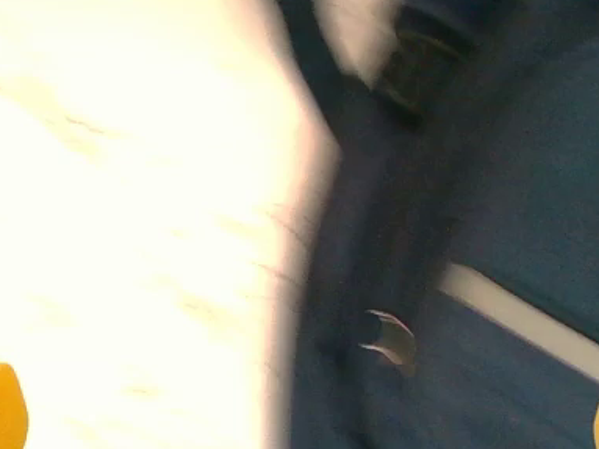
From the viewpoint of this photo, point column 91, row 135 is 27.3 centimeters away.
Relative to the camera, point column 60, row 246 sits at a depth of 26.6 centimeters.
The scene depth at point column 451, row 35 is 26.4 centimeters.
Point column 276, row 282 and point column 258, row 324 are 2.0 centimeters apart.
Seen from the camera, point column 276, row 282 lies at a depth of 26.8 centimeters.
A straight line from point column 60, row 246 to point column 91, row 135 would be 5.1 centimeters long.
